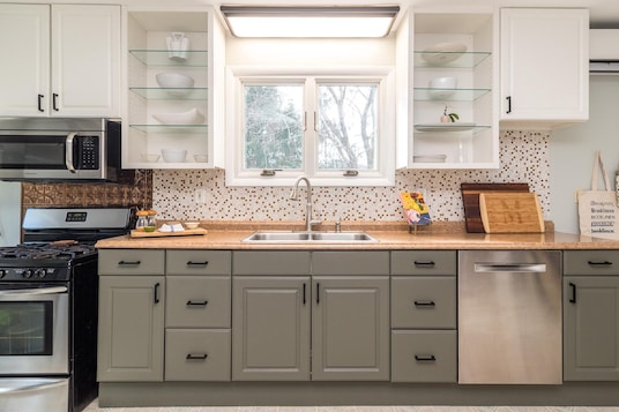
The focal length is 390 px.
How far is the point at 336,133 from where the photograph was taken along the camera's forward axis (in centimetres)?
294

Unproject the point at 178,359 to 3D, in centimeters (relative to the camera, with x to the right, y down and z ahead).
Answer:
(-74, 87, 223)

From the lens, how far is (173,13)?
2542mm

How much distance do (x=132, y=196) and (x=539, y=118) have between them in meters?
2.85

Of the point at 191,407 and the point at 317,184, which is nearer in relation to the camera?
the point at 191,407

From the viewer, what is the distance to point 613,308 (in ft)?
7.21

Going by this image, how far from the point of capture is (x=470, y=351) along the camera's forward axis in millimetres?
2207

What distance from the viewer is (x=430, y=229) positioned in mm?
2833

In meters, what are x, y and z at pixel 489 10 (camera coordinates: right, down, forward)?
(1.17, -1.27, 2.47)

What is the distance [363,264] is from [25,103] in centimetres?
237

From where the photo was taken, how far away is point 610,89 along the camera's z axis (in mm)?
2855

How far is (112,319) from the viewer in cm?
223

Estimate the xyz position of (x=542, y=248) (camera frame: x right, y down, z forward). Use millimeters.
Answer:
(1323, 241, 2200)

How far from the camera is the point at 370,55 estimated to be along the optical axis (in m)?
2.83

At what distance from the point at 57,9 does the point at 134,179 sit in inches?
46.5

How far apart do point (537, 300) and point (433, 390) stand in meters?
0.78

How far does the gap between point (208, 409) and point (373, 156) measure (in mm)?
1993

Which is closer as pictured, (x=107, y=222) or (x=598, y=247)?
(x=598, y=247)

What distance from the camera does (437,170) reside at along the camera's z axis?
2.87m

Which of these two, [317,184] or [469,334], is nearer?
[469,334]

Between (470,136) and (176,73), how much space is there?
6.97 feet
